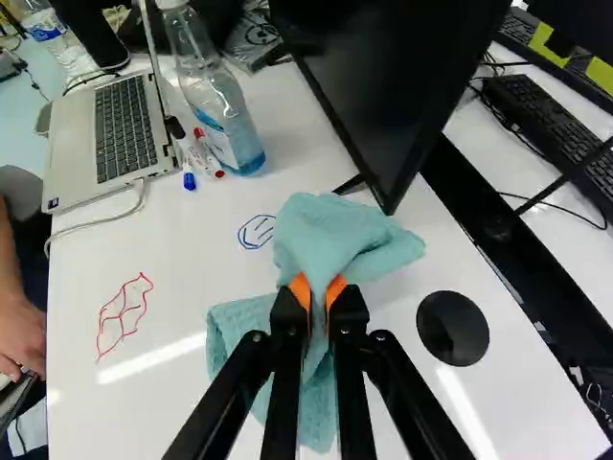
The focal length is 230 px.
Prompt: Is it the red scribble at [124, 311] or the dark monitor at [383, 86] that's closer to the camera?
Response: the dark monitor

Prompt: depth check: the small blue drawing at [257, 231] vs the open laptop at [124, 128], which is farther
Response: the open laptop

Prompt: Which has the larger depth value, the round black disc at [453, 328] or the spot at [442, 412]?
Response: the round black disc at [453, 328]

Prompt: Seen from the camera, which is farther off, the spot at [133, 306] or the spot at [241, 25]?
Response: the spot at [241, 25]

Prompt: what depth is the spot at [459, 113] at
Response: approximately 17.2 inches

